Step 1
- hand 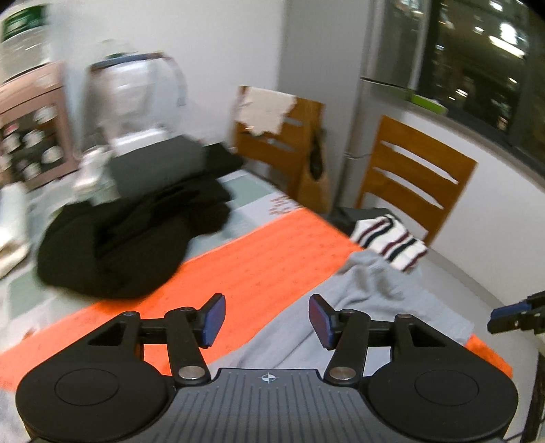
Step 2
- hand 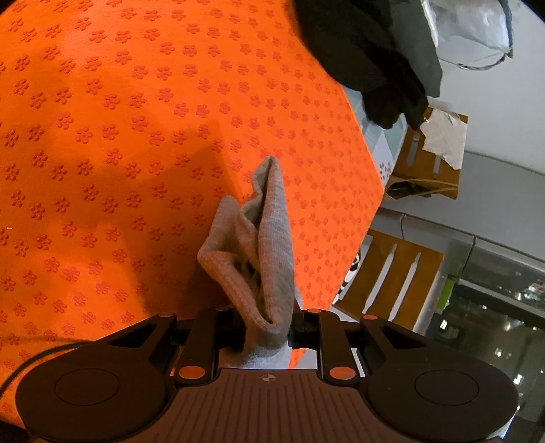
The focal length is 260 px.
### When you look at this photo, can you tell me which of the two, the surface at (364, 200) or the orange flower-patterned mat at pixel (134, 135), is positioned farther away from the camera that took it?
the surface at (364, 200)

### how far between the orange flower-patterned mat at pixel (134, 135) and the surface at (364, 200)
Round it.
15 inches

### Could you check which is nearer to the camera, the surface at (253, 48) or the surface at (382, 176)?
the surface at (253, 48)

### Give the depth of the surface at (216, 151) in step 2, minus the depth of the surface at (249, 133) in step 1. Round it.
-36 inches

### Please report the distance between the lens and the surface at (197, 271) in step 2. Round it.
9 inches

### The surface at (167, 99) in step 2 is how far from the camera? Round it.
6 inches

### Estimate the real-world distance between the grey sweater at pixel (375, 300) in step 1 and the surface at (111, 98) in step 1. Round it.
27 inches

